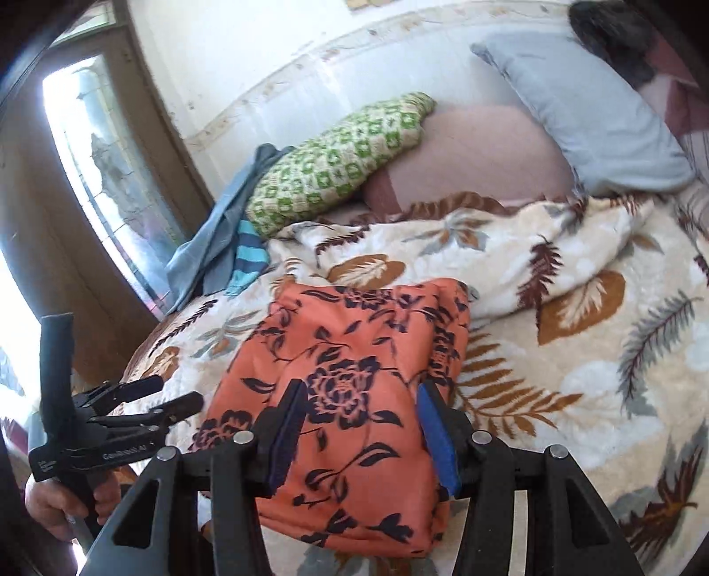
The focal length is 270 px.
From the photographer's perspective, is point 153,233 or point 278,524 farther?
point 153,233

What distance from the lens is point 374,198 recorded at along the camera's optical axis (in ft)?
2.240

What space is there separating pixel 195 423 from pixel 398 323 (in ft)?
0.972

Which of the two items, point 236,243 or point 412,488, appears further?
point 236,243

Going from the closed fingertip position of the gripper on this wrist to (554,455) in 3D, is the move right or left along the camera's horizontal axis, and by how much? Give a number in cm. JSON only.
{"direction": "right", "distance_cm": 6.0}

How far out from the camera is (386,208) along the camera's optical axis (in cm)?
67.5

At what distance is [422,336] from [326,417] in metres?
0.099

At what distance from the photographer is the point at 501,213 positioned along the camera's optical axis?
423 mm

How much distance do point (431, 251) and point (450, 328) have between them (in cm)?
23.5

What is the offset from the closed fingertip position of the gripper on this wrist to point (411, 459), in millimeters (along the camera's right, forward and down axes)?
(31, 18, 54)

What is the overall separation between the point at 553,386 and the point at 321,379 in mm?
211

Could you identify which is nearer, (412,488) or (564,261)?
(412,488)

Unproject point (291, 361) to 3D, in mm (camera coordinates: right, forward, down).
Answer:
(-66, 255, 48)

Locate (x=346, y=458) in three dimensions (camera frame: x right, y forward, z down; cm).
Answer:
(-0.9, 16.7, 10.1)

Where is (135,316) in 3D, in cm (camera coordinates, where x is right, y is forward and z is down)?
(-90.2, 82.1, 1.9)

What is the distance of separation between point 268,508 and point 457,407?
18.2cm

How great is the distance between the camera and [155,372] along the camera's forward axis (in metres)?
0.443

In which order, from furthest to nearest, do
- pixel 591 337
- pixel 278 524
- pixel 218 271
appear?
pixel 218 271, pixel 591 337, pixel 278 524

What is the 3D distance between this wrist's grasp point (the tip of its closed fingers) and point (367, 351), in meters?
0.099

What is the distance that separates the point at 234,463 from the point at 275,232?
0.716m

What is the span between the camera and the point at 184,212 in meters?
1.031

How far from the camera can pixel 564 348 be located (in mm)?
218

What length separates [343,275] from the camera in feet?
1.501

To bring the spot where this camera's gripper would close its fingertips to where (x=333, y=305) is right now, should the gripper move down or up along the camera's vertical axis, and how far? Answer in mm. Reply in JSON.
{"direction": "up", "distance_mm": 43}

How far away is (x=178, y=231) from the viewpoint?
3.329ft

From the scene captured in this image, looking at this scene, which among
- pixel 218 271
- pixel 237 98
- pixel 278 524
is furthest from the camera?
pixel 237 98

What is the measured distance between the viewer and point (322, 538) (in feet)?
0.485
